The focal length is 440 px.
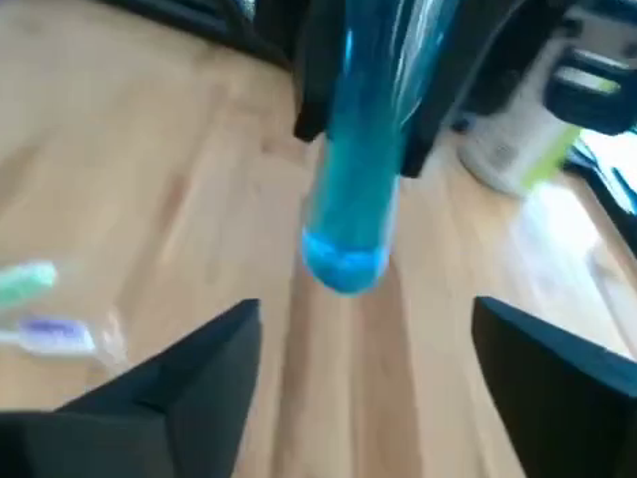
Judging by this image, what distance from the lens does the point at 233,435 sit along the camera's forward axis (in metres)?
0.084

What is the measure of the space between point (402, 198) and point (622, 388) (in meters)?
0.370

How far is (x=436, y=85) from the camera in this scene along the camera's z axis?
0.083 metres

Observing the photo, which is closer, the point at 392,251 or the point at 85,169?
the point at 85,169

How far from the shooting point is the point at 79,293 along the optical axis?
0.813 ft

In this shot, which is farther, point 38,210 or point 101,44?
point 101,44

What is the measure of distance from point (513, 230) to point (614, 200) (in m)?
0.213

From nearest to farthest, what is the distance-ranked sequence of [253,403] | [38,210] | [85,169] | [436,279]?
[253,403] → [38,210] → [85,169] → [436,279]

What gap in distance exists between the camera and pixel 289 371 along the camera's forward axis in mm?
258

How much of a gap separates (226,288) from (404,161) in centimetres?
21.5

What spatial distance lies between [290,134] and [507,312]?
1.206 feet

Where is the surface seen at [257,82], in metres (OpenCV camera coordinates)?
(-0.066, -0.171, 0.482)

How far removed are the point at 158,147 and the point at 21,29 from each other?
19.0 cm

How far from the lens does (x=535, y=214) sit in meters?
0.488

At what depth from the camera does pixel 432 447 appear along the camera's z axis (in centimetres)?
25.4

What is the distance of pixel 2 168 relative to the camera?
0.948 feet

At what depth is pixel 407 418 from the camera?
26.1 centimetres

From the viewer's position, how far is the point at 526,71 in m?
0.128

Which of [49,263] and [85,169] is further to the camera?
[85,169]

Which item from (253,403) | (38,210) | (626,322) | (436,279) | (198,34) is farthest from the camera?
(198,34)

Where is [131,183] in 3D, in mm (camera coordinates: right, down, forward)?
(-134, -40, 318)

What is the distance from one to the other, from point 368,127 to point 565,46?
0.306 ft

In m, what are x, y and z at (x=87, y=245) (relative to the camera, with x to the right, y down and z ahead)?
(-0.140, 0.004, 0.271)
